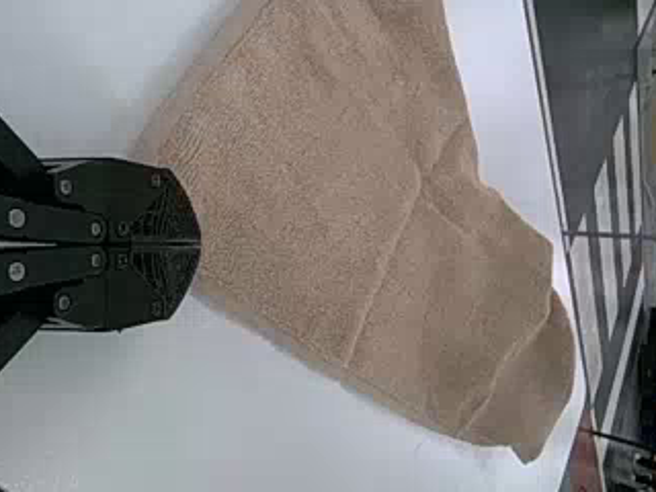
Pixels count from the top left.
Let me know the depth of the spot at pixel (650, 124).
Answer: Maybe 625 centimetres.
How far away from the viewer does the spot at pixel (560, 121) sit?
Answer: Estimated at 324 centimetres.
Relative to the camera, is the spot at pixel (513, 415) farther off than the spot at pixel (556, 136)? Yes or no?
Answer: no
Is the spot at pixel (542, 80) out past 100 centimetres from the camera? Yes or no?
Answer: yes
